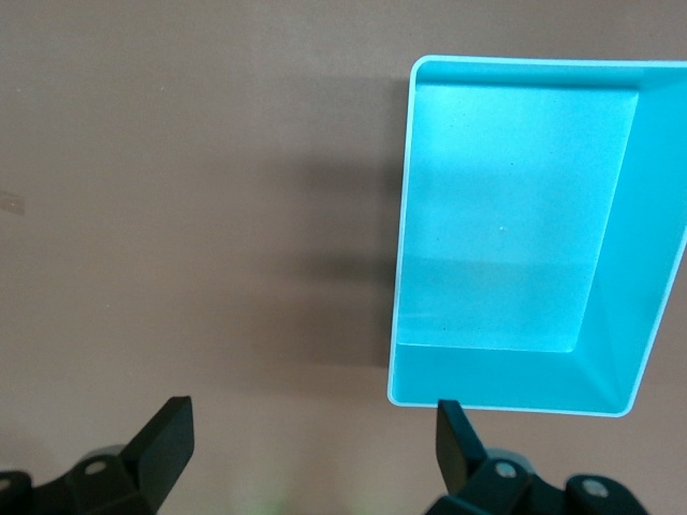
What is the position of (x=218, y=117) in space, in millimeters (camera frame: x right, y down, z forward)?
(-132, -147, 428)

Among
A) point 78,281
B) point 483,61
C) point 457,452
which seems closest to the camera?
point 457,452

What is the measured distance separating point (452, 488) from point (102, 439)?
625mm

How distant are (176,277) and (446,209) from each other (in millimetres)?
321

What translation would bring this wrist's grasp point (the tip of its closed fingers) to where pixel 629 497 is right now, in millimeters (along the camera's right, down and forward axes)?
(76, -5, -69)

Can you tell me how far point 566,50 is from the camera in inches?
15.38

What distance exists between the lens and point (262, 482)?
1.960ft

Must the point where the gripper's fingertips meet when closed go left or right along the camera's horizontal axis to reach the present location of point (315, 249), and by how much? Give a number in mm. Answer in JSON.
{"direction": "left", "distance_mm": 24}

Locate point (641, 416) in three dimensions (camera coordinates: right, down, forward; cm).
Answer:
(37.7, 20.2, 52.5)

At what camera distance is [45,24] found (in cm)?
40.6

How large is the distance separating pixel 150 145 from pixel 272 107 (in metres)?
0.139

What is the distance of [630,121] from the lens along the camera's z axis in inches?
16.09

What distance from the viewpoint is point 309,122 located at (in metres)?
0.425

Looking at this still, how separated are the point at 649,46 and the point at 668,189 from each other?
0.139 metres

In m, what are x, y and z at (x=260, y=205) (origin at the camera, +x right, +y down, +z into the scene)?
(-0.094, -0.059, 0.457)

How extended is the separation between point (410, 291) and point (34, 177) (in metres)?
0.443

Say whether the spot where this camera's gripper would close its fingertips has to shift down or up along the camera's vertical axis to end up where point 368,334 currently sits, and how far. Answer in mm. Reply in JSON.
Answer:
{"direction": "down", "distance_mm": 31}

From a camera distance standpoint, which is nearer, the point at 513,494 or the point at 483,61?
the point at 513,494

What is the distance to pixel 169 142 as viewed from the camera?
0.439 meters

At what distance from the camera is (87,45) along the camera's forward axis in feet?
1.348

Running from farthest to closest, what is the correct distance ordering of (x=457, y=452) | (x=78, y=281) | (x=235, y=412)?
(x=235, y=412)
(x=78, y=281)
(x=457, y=452)

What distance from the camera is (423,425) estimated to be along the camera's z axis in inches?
21.52

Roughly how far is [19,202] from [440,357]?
1.695 feet

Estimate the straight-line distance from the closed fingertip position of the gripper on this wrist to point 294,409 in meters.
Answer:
0.413

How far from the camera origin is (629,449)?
0.543m

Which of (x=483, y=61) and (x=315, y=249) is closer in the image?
(x=483, y=61)
